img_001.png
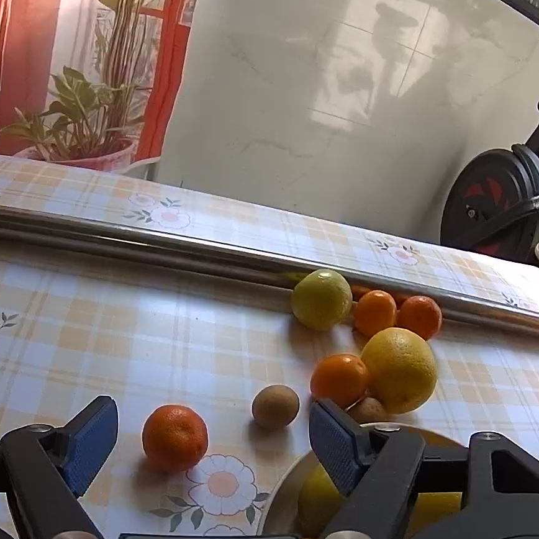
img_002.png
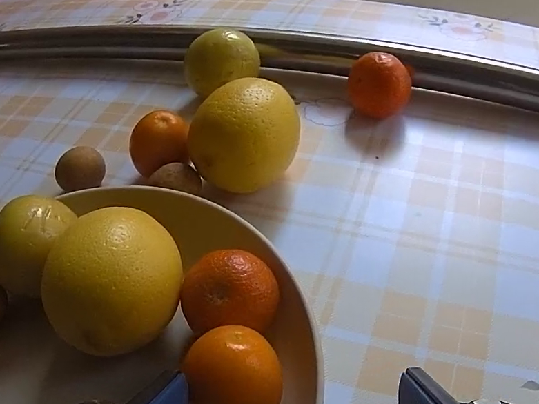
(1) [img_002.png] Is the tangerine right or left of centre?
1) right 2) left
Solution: 1
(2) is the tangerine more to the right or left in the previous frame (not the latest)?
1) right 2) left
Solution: 2
